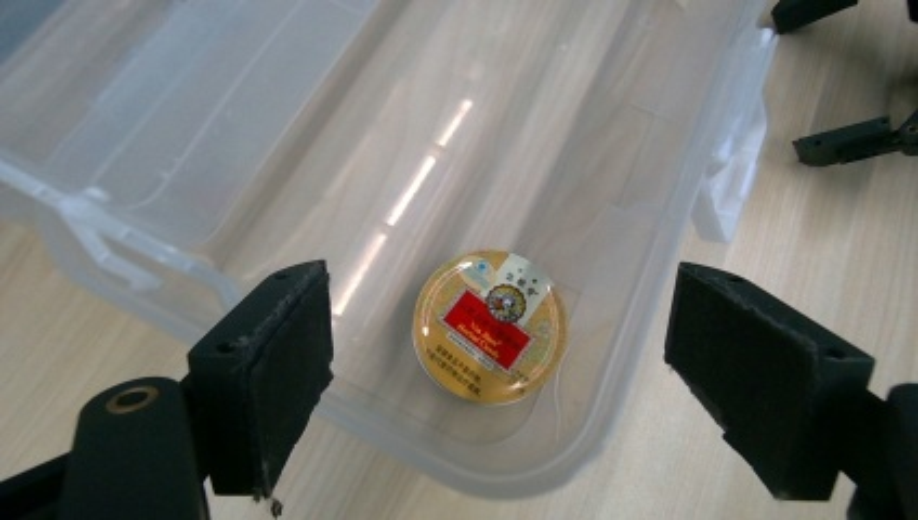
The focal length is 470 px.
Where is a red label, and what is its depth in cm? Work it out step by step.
Location: (492, 326)
Opposite edges: (454, 303), (518, 354)
Apparent span = sqrt((518 - 454)^2 + (354 - 303)^2) = 82 px
Physical span ≈ 3.7 cm
Depth = focal length * physical span / apparent span = 470 * 3.7 / 82 = 21.2 cm
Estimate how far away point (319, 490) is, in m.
0.214
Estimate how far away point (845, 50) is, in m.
0.298
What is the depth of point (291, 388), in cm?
7.7
